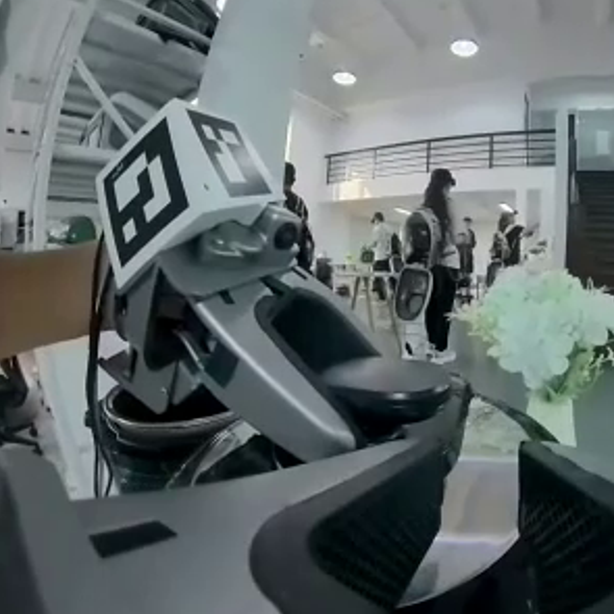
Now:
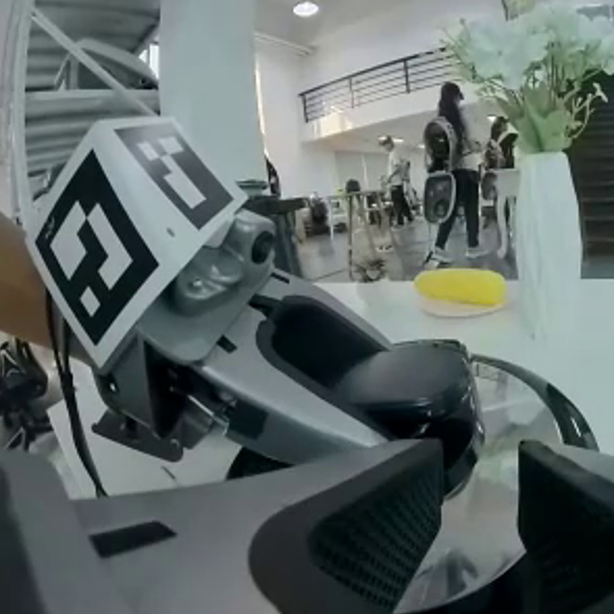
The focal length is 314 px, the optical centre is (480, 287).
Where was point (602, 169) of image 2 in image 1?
[604, 272]
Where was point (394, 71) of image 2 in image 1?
[417, 150]
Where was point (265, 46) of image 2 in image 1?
[301, 105]
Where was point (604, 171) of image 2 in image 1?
[605, 275]
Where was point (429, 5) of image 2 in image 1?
[458, 92]
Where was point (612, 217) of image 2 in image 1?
hidden
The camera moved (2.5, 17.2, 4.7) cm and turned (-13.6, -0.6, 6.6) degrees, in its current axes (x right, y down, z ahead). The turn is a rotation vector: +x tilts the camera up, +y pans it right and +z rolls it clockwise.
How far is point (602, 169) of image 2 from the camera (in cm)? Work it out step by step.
Same point in image 1: (604, 272)
Lens distortion: too large to triangulate
Depth ≈ 317.5 cm
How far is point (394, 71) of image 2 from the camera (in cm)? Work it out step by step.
Same point in image 1: (417, 150)
Lens distortion: too large to triangulate
Depth ≈ 585.9 cm
